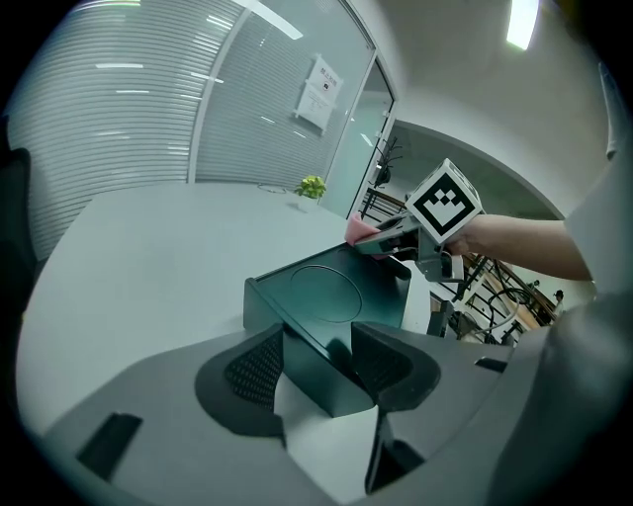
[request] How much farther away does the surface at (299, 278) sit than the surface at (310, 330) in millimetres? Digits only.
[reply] 36
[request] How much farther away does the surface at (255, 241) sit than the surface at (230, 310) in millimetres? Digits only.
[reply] 148
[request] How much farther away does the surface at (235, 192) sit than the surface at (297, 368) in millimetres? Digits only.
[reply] 476
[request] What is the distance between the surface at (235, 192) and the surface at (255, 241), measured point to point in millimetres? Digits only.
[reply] 419
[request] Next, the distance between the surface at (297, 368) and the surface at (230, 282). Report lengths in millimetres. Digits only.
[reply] 153
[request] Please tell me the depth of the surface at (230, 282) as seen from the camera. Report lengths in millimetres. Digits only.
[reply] 198
